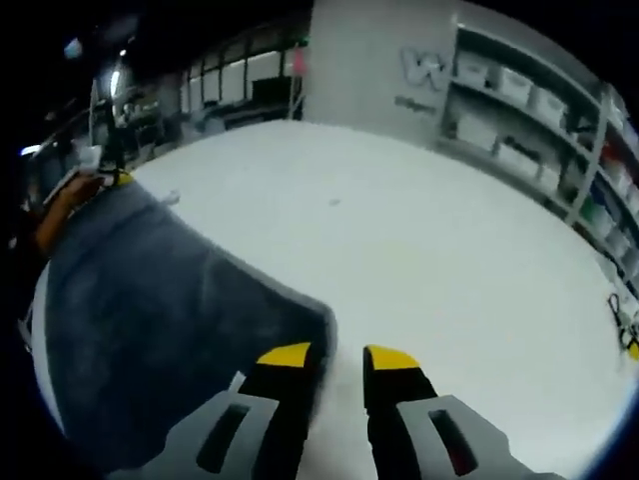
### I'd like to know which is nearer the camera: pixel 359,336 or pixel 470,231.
pixel 359,336

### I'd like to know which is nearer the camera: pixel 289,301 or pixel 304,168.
pixel 289,301

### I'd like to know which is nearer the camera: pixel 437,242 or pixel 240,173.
pixel 437,242

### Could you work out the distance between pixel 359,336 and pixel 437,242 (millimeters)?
~162 millimeters

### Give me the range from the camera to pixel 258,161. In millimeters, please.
~405 millimeters

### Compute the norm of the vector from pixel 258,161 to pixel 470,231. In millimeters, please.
~422 millimeters

